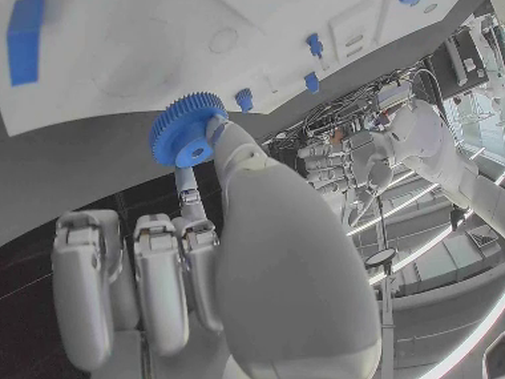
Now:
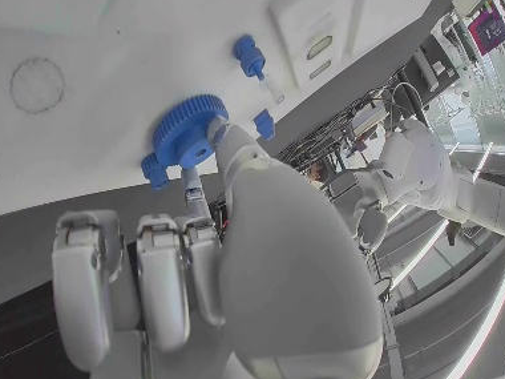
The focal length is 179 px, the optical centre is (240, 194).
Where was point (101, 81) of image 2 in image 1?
[248, 43]
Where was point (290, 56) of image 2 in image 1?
[335, 44]
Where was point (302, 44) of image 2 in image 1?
[344, 39]
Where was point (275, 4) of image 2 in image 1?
[332, 22]
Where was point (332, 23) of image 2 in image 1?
[364, 29]
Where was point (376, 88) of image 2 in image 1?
[403, 68]
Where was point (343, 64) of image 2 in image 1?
[372, 48]
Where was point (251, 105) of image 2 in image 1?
[303, 69]
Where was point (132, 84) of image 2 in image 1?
[258, 47]
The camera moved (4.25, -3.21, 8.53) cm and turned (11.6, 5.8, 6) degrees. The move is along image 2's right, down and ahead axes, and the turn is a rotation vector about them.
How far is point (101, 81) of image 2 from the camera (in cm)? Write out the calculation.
In image 1: (248, 43)
Lens distortion: too large to triangulate
Depth ≈ 5.6 cm
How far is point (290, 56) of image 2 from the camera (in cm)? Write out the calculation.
In image 1: (335, 44)
Lens distortion: too large to triangulate
Depth ≈ 11.0 cm
